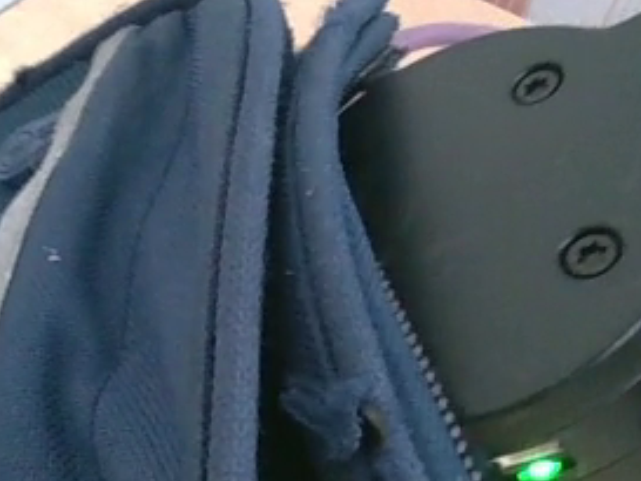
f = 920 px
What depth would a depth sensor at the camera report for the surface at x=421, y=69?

From where the picture was taken, the surface at x=421, y=69 is about 13.1 cm away.

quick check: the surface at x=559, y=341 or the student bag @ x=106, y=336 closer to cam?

Depth-wise, of the surface at x=559, y=341 and the student bag @ x=106, y=336, the nearer is the surface at x=559, y=341.

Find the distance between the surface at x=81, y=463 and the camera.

The surface at x=81, y=463 has a depth from the camera of 11.4 cm.

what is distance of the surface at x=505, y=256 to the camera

The surface at x=505, y=256 appears at a camera distance of 10.5 cm.

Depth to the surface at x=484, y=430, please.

The range from the camera to the surface at x=484, y=430 is 9.6 cm.

